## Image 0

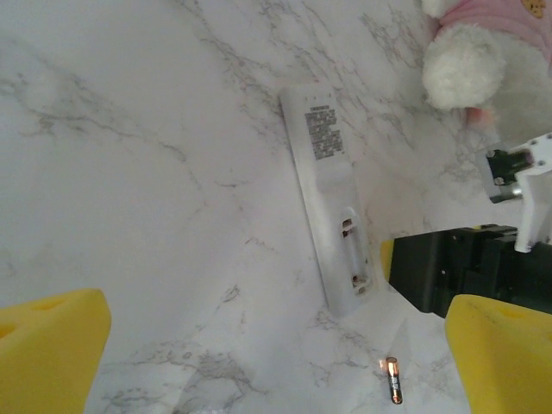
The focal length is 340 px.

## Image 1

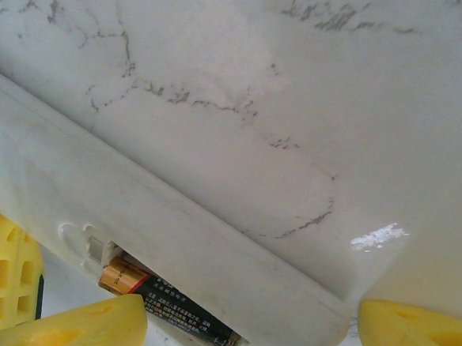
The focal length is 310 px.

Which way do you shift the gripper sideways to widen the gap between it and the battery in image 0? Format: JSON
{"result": "left"}
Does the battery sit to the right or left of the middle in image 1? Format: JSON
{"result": "left"}
